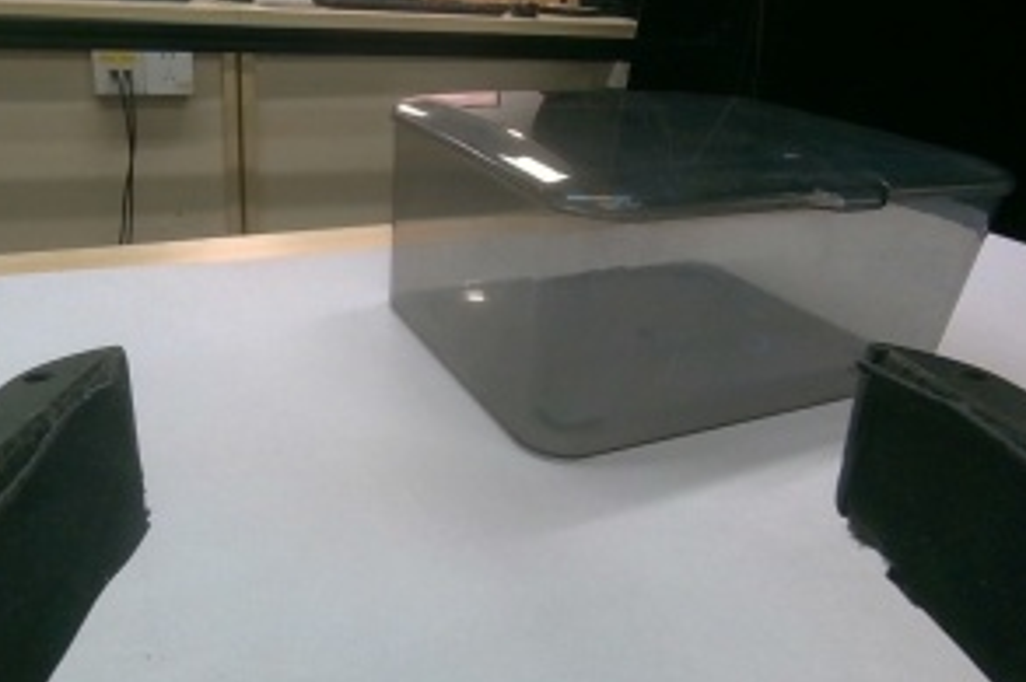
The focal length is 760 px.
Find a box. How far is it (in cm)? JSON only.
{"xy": [677, 260], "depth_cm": 25.8}
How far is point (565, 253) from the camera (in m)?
0.251
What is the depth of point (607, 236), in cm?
24.3
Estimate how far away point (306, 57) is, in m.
1.509
